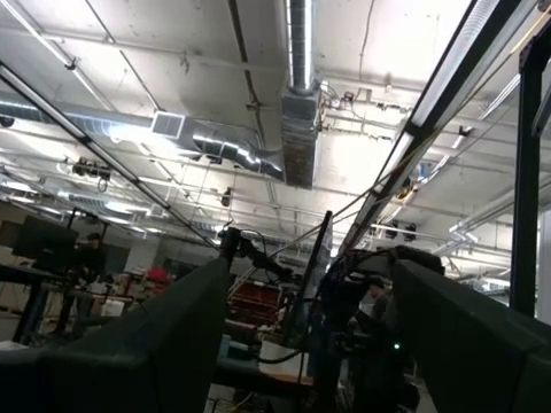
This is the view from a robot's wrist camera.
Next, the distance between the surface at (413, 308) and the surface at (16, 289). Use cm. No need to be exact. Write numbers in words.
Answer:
Four hundred two centimetres
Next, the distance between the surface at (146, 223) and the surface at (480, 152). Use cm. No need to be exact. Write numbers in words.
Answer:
Three hundred ninety-four centimetres
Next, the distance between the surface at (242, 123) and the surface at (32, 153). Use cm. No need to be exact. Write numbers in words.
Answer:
Two hundred ninety-nine centimetres
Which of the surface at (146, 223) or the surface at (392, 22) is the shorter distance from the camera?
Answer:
The surface at (392, 22)
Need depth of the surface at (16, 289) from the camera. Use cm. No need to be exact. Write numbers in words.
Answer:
Three hundred twenty-nine centimetres
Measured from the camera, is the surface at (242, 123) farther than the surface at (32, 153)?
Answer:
Nope
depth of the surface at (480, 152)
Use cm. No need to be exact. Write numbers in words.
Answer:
Two hundred ninety-three centimetres
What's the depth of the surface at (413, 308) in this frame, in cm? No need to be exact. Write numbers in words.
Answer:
Nine centimetres
